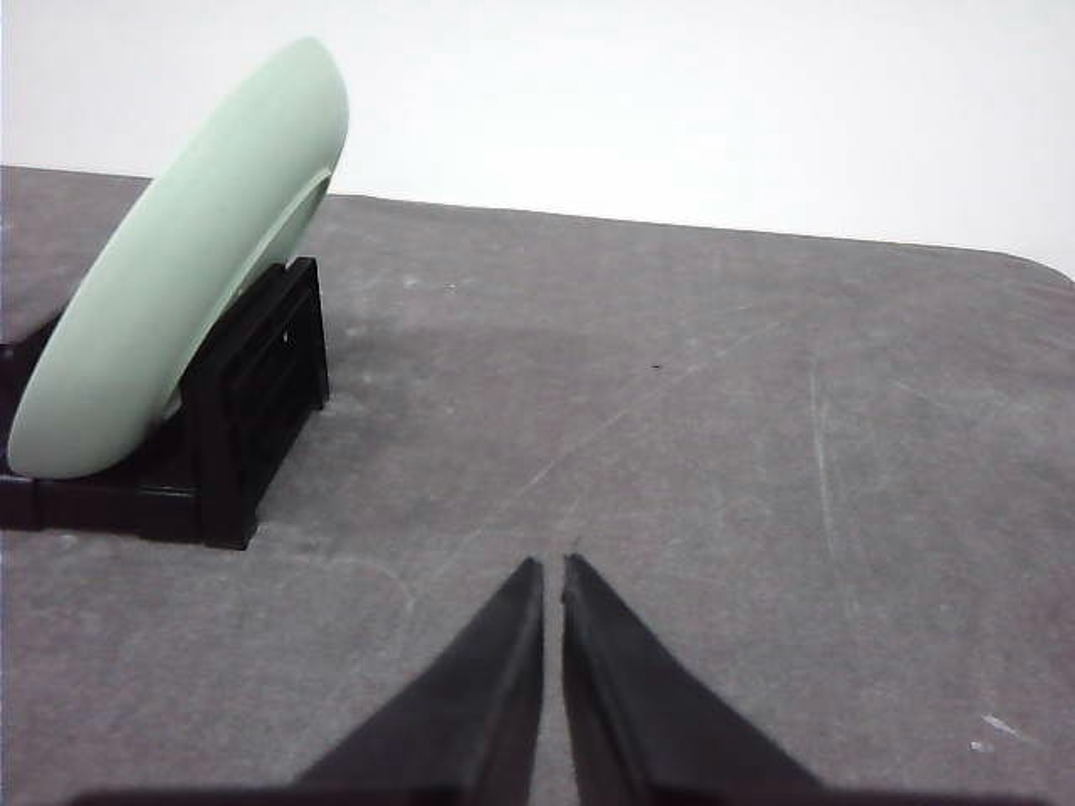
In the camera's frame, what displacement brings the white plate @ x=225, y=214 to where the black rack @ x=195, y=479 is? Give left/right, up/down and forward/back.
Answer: left: 1.4 inches / down: 3.3 inches / forward: 2.2 inches
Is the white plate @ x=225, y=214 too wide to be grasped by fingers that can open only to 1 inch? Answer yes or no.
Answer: yes
